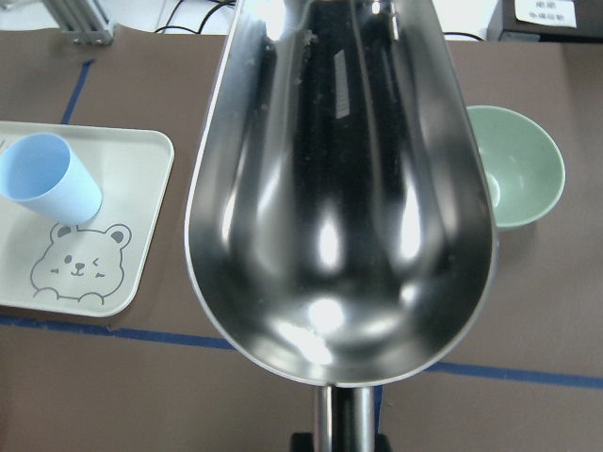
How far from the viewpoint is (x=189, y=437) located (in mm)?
388

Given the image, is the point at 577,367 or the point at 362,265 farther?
the point at 577,367

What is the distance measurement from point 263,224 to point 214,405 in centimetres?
27.0

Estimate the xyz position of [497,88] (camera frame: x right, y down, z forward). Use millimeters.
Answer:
(234, -162, 521)

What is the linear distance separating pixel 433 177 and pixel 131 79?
0.499 meters

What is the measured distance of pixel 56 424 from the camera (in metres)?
0.399

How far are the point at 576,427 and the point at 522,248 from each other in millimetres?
166

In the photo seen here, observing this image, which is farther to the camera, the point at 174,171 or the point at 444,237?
the point at 174,171

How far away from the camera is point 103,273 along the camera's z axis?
1.491 ft

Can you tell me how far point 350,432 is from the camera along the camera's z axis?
120mm

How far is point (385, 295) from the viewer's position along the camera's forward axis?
177 mm

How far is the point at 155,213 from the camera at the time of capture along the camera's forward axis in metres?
0.477

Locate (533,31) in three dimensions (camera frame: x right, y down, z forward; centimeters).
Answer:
(30.4, -25.4, 57.1)

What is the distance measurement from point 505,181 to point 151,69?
0.452 metres

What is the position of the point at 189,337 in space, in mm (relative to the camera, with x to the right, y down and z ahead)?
(-110, 110, 424)

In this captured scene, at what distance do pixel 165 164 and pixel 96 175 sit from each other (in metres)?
0.081

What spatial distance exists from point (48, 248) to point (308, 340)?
1.360 ft

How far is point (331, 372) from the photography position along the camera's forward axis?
141 millimetres

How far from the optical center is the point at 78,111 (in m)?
0.547

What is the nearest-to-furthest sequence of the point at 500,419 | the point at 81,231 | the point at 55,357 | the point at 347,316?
1. the point at 347,316
2. the point at 500,419
3. the point at 55,357
4. the point at 81,231

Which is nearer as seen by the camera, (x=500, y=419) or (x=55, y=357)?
(x=500, y=419)

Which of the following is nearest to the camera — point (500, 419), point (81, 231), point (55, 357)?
point (500, 419)

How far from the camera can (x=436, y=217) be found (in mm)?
180
